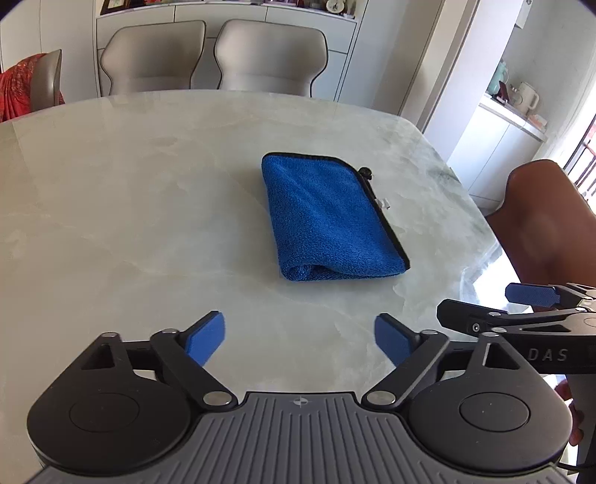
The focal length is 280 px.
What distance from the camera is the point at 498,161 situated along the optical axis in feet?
5.131

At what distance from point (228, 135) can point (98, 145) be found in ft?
0.769

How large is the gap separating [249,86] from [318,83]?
0.400 m

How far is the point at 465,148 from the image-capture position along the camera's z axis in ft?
4.830

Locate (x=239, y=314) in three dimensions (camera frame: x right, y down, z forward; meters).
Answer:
(-0.054, 0.056, 0.241)

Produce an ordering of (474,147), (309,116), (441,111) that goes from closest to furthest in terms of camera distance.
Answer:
(309,116) < (441,111) < (474,147)

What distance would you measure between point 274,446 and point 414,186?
461 mm

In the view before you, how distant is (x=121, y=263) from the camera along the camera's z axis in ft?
0.800

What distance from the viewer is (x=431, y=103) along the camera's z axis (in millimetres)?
1111

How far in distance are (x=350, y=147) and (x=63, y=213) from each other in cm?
46.9

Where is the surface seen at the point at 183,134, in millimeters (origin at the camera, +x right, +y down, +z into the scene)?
(-193, -194, 404)

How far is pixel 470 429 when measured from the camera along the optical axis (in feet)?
0.146

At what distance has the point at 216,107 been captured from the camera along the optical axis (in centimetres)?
48.5

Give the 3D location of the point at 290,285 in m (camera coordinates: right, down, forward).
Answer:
(-0.009, 0.033, 0.270)

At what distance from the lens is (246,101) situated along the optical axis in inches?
20.55

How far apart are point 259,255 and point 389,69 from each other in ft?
4.553

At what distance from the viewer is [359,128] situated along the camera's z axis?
0.535 meters

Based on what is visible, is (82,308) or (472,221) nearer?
(82,308)

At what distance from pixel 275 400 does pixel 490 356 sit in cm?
7.4

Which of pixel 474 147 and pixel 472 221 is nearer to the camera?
pixel 472 221

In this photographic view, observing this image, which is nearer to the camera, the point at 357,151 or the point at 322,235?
the point at 322,235

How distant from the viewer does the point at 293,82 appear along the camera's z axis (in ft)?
3.340

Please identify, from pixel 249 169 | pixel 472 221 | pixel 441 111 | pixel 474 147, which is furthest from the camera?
pixel 474 147
